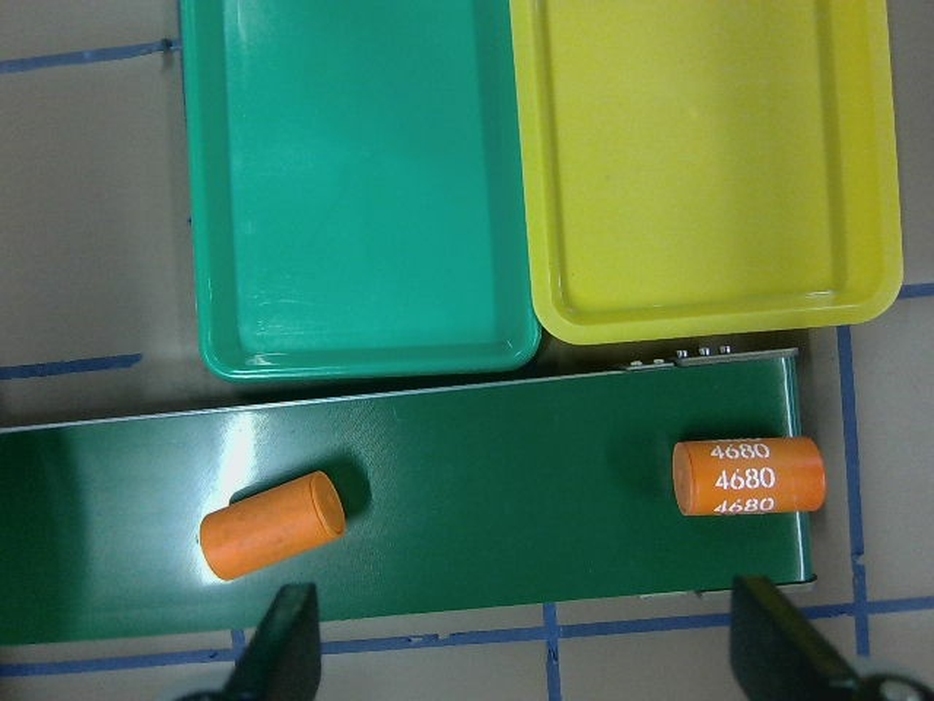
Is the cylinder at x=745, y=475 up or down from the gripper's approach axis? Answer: In the end effector's frame, pointing straight at the cylinder at x=745, y=475 requires the gripper to move down.
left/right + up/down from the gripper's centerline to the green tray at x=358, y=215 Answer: Needs 9.9 centimetres to the left and 12.8 centimetres up to point at the green tray at x=358, y=215.
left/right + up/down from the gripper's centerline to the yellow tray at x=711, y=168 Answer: Needs 17.0 centimetres to the right and 16.3 centimetres up to point at the yellow tray at x=711, y=168.
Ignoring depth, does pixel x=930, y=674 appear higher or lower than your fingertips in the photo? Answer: Pixel x=930, y=674 is lower in the photo.
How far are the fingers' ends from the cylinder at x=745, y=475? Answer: Around 31.5 centimetres, I'd say.
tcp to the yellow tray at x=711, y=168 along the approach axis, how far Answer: I'd say 36.8 centimetres.
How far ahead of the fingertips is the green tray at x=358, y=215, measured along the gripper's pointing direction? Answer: The green tray at x=358, y=215: 37.3 centimetres.
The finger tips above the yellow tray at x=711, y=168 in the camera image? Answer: No.
